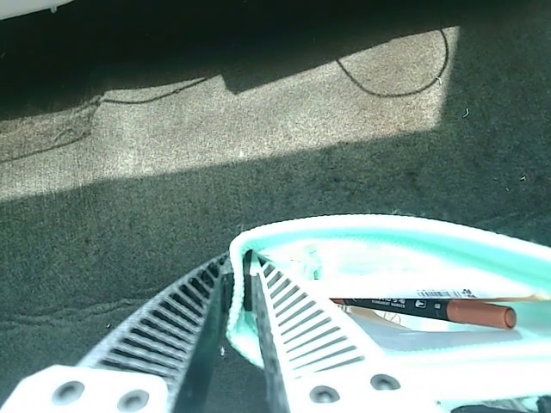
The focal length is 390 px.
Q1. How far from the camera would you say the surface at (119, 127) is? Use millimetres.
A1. Looks like 258 mm.

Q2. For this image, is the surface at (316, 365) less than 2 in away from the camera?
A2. No

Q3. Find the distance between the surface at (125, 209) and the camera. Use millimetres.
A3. Depth: 259 mm.

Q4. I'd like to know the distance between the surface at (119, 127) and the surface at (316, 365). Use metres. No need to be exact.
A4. It comes to 0.22 m.

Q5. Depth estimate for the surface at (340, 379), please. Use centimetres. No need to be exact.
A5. That's 8 cm.

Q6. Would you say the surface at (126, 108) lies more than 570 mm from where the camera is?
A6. No

